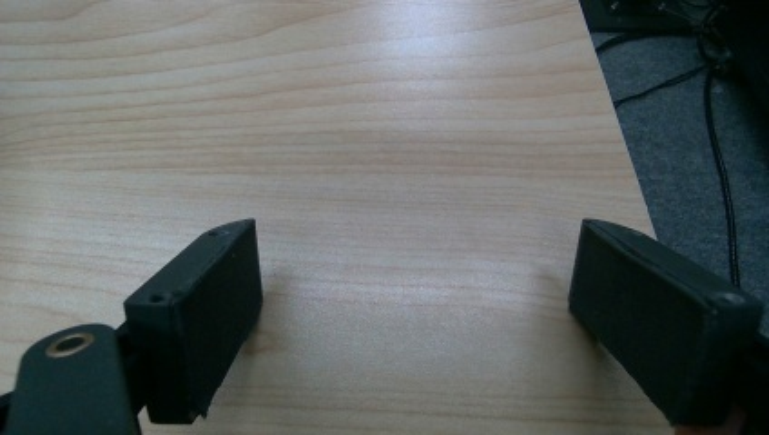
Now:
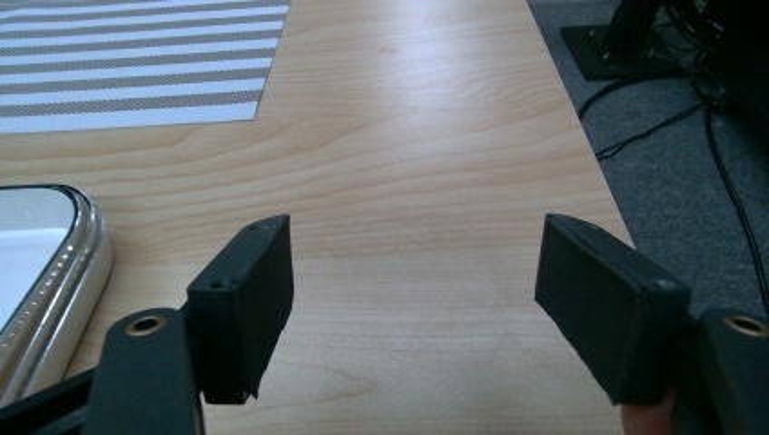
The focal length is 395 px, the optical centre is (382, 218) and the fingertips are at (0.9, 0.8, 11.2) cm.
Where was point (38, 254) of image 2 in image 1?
out of view
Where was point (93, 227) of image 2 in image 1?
out of view
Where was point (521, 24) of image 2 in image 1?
out of view
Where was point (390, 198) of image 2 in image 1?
[337, 105]
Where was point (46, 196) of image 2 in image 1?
out of view
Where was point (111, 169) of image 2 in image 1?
out of view
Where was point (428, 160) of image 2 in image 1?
[394, 62]
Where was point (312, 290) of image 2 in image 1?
[215, 215]
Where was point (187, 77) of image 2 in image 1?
out of view
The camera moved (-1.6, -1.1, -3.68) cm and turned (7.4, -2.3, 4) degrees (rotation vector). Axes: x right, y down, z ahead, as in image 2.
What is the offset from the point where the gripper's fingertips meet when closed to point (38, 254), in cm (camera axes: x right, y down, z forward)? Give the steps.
Same point in image 1: out of view, so can't triangulate
Depth ~ 16.4 cm
Right of the camera = (x - centre x) * depth / focal length = (38 - 382) * 16.4 / 395 = -14.3 cm
Down from the camera = (y - centre y) * depth / focal length = (254 - 218) * 16.4 / 395 = 1.5 cm
Offset = (right, down, depth) - fingertips = (-14.3, 1.5, 16.4) - (0.9, 0.8, 11.2) = (-15.2, 0.7, 5.2) cm
Would the fingertips close on that exact spot? no
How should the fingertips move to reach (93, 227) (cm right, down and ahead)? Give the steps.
Same point in image 1: out of view, so can't triangulate
Depth ~ 14.7 cm
Right of the camera = (x - centre x) * depth / focal length = (93 - 382) * 14.7 / 395 = -10.8 cm
Down from the camera = (y - centre y) * depth / focal length = (227 - 218) * 14.7 / 395 = 0.3 cm
Offset = (right, down, depth) - fingertips = (-10.8, 0.3, 14.7) - (0.9, 0.8, 11.2) = (-11.7, -0.5, 3.5) cm
Would the fingertips close on that exact spot? no
